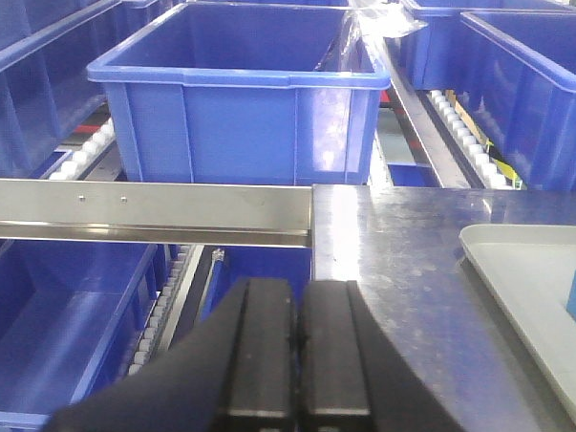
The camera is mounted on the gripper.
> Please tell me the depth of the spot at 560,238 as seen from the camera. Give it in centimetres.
About 43.9 centimetres.
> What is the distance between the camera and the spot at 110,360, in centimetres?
About 89.1 centimetres.
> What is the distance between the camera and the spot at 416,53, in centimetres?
About 96.5 centimetres.
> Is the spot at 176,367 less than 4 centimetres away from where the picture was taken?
No.
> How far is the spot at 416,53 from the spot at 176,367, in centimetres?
About 99.7 centimetres.
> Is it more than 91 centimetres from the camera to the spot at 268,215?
No.
